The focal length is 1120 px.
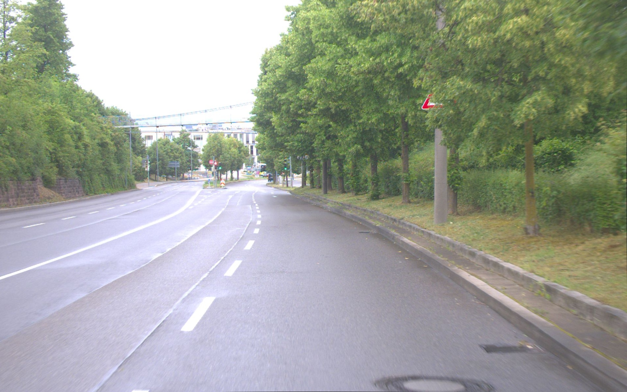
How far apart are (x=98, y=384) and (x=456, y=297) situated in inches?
270

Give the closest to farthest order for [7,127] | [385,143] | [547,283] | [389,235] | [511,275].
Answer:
[547,283] < [511,275] < [389,235] < [385,143] < [7,127]

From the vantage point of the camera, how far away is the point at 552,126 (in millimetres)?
16540

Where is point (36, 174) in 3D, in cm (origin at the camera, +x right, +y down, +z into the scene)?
(-1229, -77, 5001)

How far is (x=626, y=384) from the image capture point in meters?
7.68

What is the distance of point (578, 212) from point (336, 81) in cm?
1798

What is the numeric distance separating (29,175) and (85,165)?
2181 cm

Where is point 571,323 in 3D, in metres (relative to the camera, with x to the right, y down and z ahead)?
(2.44, 1.22, 10.47)

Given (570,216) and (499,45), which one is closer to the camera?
(499,45)

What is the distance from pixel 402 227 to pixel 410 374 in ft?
67.8

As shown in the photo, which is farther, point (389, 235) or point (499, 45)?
point (389, 235)

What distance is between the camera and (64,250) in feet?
72.0

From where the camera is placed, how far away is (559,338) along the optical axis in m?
9.73

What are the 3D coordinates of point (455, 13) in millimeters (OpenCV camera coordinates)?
(2251, -2775, 17555)

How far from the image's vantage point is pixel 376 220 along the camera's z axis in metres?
34.4

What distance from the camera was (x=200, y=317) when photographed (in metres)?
12.0

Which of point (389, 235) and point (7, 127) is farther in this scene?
point (7, 127)

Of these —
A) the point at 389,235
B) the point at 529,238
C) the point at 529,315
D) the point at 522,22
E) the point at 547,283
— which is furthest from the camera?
the point at 389,235

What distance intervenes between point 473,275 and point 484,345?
533 cm

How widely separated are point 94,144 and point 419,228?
51.3 meters

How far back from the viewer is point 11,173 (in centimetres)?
4561

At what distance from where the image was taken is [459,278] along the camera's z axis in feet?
53.4

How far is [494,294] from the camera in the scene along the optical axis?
43.4ft
